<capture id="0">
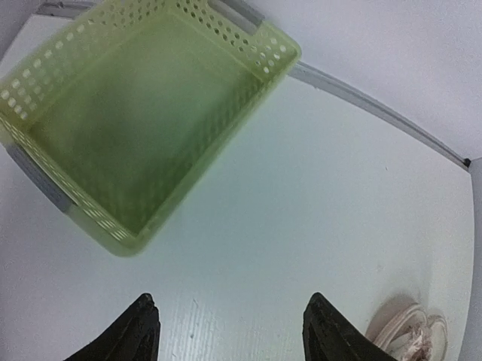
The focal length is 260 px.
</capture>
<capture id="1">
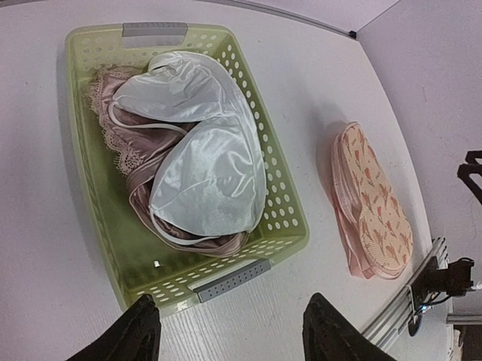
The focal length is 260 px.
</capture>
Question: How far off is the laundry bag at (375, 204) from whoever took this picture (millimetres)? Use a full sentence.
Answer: In this image, the depth of the laundry bag at (375, 204) is roughly 447 mm.

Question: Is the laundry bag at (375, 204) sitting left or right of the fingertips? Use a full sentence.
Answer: In this image, the laundry bag at (375, 204) sits on the gripper's right.

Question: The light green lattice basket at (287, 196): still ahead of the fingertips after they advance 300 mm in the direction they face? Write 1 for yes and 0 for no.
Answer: 0

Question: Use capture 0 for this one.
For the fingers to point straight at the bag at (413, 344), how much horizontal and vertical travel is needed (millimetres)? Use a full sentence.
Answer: In the plane perpendicular to the gripper's axis, the tool must move to align with the bag at (413, 344) by 282 mm right and 270 mm down.

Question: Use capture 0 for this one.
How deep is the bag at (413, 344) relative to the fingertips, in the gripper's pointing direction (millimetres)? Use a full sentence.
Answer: Depth-wise, along the approach, the bag at (413, 344) lies in front of the fingers by 75 mm.

